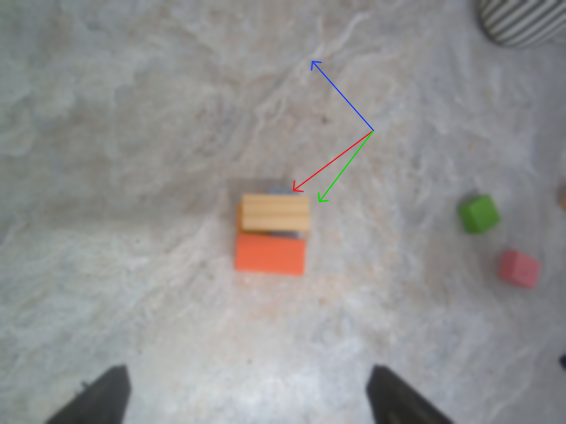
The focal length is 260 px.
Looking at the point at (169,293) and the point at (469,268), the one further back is the point at (469,268).
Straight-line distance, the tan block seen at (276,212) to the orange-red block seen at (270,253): 3.3 cm.
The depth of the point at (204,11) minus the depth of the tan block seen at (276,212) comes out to 3.8 cm.
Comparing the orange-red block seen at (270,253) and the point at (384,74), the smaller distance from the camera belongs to the orange-red block seen at (270,253).
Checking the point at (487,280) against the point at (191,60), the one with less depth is the point at (191,60).
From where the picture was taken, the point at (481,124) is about 34.1 cm away.
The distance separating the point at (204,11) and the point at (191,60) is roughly 5.1 cm.
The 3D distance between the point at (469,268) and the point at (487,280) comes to 2.6 cm.
